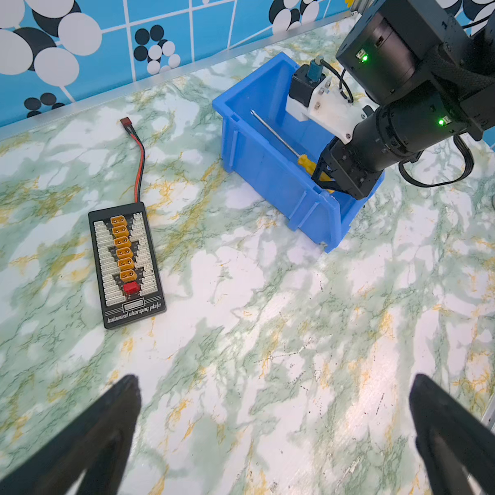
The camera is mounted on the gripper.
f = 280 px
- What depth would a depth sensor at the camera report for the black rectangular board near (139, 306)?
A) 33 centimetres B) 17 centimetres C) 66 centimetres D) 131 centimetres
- A
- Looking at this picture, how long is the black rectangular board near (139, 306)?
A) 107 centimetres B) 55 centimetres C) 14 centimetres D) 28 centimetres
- C
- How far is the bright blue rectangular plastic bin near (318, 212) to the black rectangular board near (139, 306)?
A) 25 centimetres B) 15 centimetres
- A
